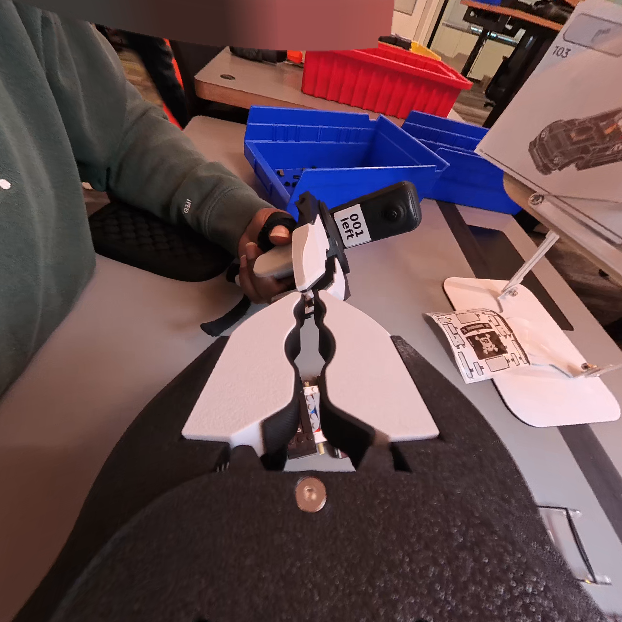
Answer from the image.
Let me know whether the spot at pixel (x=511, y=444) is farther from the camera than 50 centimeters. no
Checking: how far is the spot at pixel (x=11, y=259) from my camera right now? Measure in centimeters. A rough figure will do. about 18 centimeters
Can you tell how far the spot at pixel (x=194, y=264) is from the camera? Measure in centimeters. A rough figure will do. about 32 centimeters
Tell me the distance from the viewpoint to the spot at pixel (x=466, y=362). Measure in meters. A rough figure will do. about 0.32 meters
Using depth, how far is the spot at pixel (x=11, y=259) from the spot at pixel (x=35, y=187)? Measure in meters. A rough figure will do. about 0.06 meters
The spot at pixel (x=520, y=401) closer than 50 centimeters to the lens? yes
